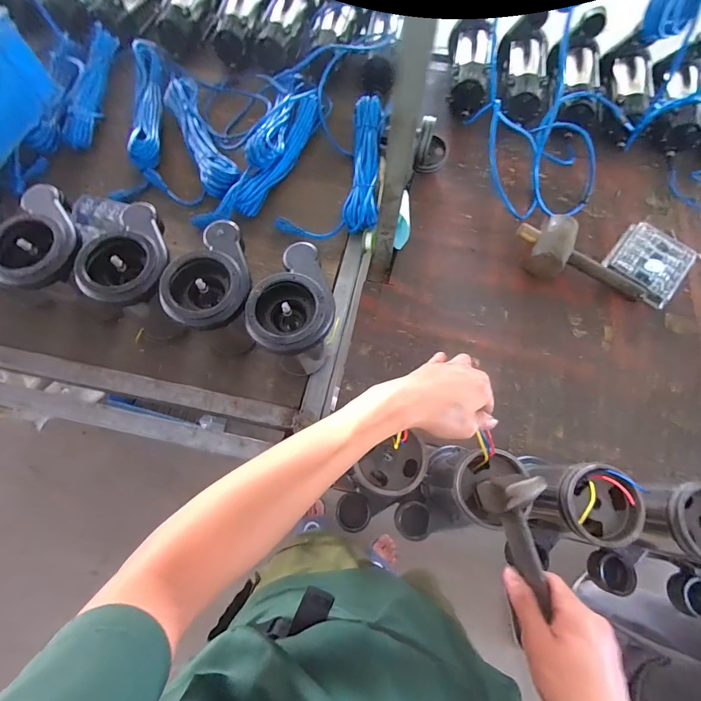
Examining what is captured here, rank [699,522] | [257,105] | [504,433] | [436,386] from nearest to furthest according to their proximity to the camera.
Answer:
[436,386], [699,522], [504,433], [257,105]

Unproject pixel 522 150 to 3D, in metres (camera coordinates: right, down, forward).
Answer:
(0.429, -0.498, 0.905)

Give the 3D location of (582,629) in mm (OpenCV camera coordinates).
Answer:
(196, 235, 307)

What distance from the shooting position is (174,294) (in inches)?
20.42

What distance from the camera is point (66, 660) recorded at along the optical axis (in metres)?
0.198

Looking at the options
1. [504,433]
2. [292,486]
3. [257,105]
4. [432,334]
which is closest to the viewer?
[292,486]

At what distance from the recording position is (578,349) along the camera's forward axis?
2.328 feet

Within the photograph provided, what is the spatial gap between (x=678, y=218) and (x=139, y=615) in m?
1.202

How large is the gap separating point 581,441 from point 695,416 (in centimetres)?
23.4

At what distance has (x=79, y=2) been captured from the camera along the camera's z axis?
38.88 inches

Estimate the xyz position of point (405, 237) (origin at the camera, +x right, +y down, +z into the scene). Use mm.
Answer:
(117, -241, 776)

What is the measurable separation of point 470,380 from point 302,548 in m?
0.426

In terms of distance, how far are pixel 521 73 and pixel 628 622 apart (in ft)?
4.818

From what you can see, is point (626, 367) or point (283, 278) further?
point (626, 367)

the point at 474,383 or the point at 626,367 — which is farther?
the point at 626,367

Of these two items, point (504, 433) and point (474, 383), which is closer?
point (474, 383)

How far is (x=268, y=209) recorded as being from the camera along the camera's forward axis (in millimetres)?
813

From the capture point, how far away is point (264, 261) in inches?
29.65

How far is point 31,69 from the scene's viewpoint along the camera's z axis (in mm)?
783

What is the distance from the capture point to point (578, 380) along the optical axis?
68.1 cm

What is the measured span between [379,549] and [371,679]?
3.560 feet

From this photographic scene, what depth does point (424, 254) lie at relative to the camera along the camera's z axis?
783 millimetres

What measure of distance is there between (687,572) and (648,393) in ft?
0.956
